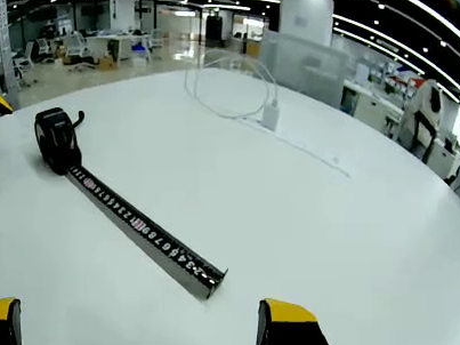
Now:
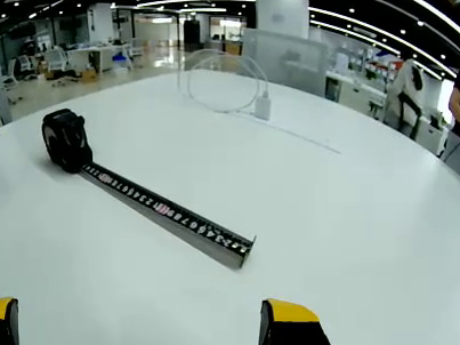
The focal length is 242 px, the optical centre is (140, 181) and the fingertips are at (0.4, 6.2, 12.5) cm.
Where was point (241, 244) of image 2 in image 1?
[212, 274]
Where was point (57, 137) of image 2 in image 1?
[46, 137]
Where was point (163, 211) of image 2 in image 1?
[139, 228]
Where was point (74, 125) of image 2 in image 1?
[63, 126]
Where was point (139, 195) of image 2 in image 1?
[119, 207]
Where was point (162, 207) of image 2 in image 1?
[139, 222]
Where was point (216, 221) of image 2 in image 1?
[189, 245]
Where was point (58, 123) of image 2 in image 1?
[48, 123]
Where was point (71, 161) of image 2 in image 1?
[58, 162]
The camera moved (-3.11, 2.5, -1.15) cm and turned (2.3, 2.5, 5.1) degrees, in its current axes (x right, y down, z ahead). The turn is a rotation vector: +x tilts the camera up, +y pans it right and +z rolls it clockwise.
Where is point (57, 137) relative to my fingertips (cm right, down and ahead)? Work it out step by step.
Same point in image 1: (46, 137)
Lens distortion: small
Without the rotation = (46, 137) rotated by (-2.3, -2.5, -5.1) degrees = (31, 155)
Shift in x = 31 - 57 = -26 px
Pixels from centre = 31 - 140 = -109 px
Depth = (focal length × move right - pixels from centre × move ahead) / shift = (242 × (-3.11) - (-109) × (-1.15)) / (-26) = (-752.62 - 125.35) / (-26) = -877.97 / (-26) = 33.8 cm
Right of the camera ≈ -12.2 cm
Down from the camera ≈ -6.5 cm
Offset = (right, down, depth) - fingertips = (-12.2, -6.5, 33.8) - (0.4, 6.2, 12.5) = (-12.6, -12.7, 21.3) cm
Between the fingers? no
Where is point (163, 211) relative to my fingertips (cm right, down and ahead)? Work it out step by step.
Same point in image 1: (139, 228)
Lens distortion: small
Without the rotation = (139, 228) rotated by (-2.3, -2.5, -5.1) degrees = (133, 239)
Shift in x = 133 - 163 = -30 px
Pixels from centre = 133 - 140 = -7 px
Depth = (focal length × move right - pixels from centre × move ahead) / shift = (242 × (-3.11) - (-7) × (-1.15)) / (-30) = (-752.62 - 8.05) / (-30) = -760.67 / (-30) = 25.4 cm
Right of the camera = (x - centre x) × depth / focal length = (163 - 140) × 25.4 / 242 = 2.4 cm
Down from the camera = (y - centre y) × depth / focal length = (211 - 181) × 25.4 / 242 = 3.1 cm
Offset = (right, down, depth) - fingertips = (2.4, 3.1, 25.4) - (0.4, 6.2, 12.5) = (2.0, -3.1, 12.9) cm
Between the fingers? no
